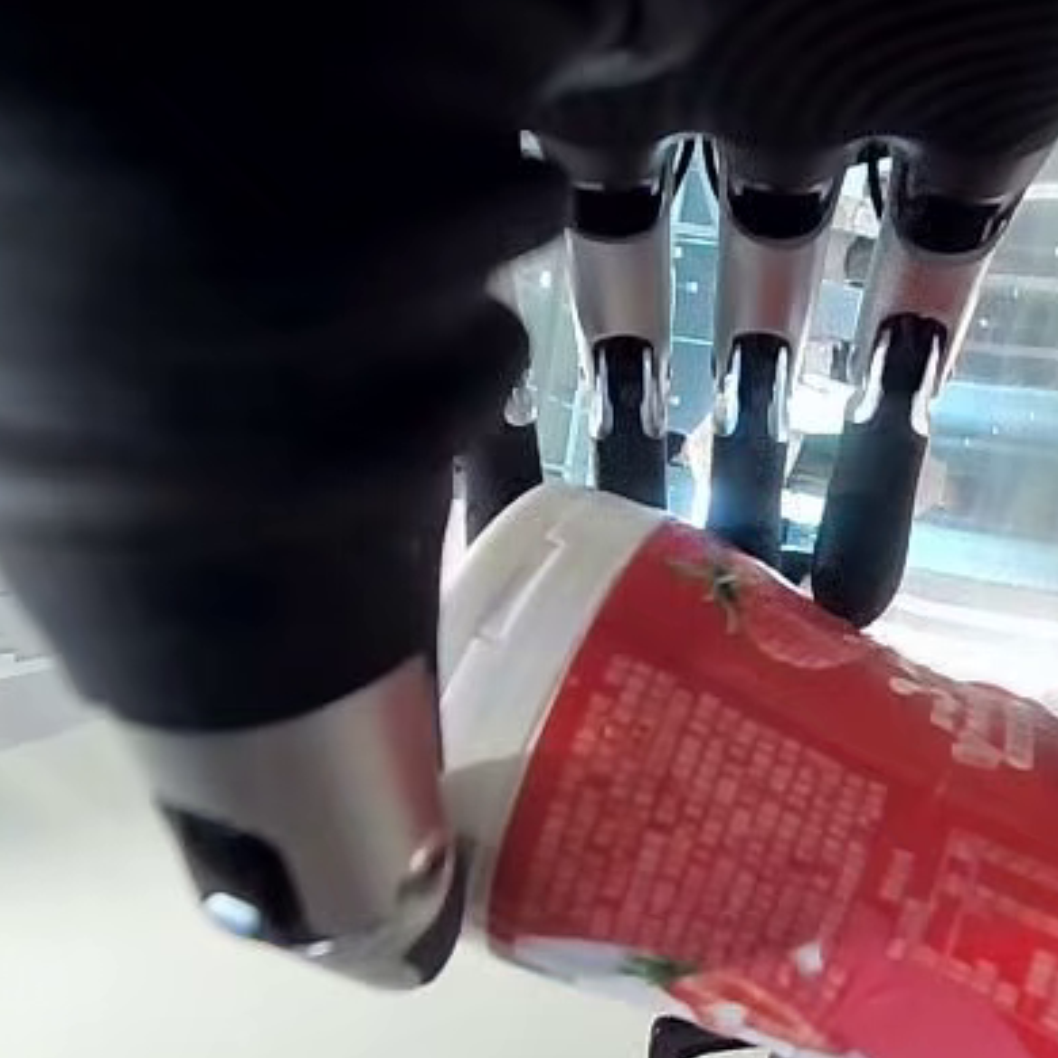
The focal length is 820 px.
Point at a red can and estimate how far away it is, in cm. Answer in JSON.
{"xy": [975, 902], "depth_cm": 9.2}
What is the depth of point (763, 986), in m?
0.093
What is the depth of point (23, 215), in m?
0.043
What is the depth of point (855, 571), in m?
0.144
